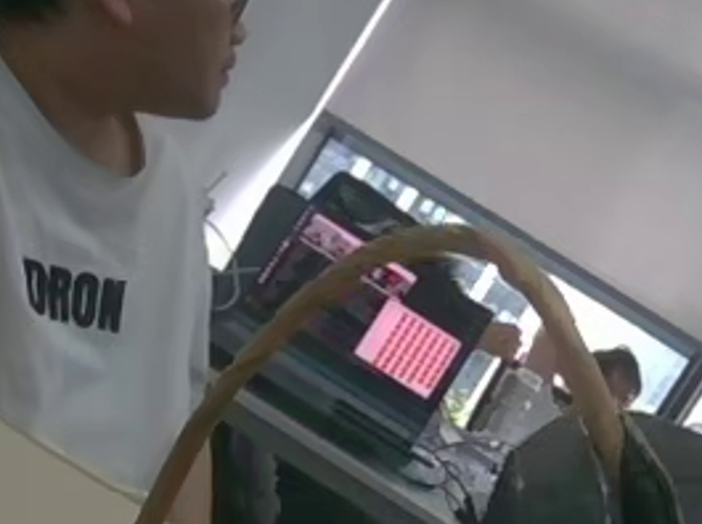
Does the surface at 128,292 sit beyond the 50 cm mark from the camera? True or false?
True
Can you tell how far the surface at 101,144 is from the camera? Reply in plain English.
I'd estimate 110.4 cm.
please estimate depth for the surface at 133,144
Reply in plain English.
Its depth is about 113.3 cm.
I'd like the distance from the camera to the surface at 149,271. Reply in plain English.
About 114.4 cm.
